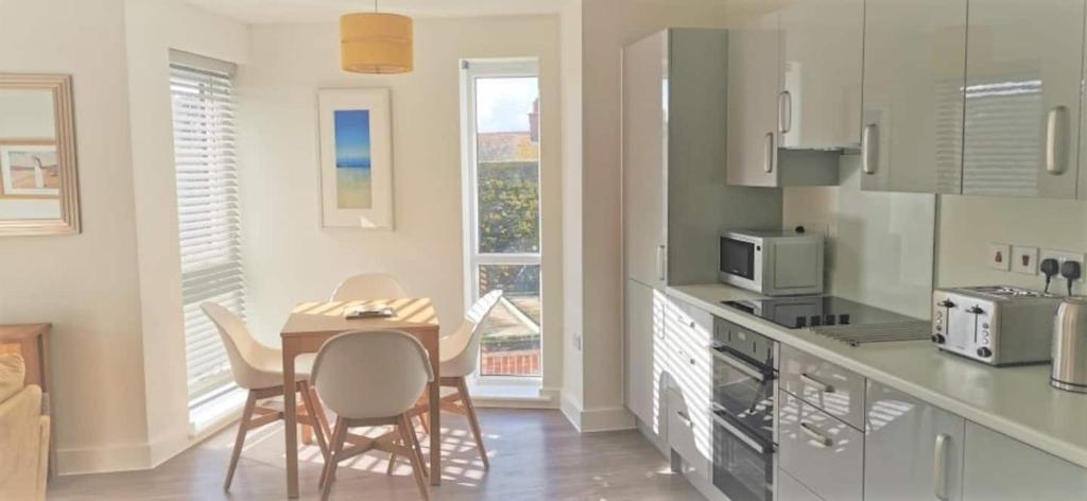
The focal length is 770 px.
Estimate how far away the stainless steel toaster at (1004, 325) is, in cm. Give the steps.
Opposite edges: (932, 323), (1053, 327)
Physical size ≈ 34.4 cm
Size in the image = sqrt((1053 - 932)^2 + (327 - 323)^2) = 121 px
Distance = focal length * physical size / size in the image = 770 * 34.4 / 121 = 218.9 cm
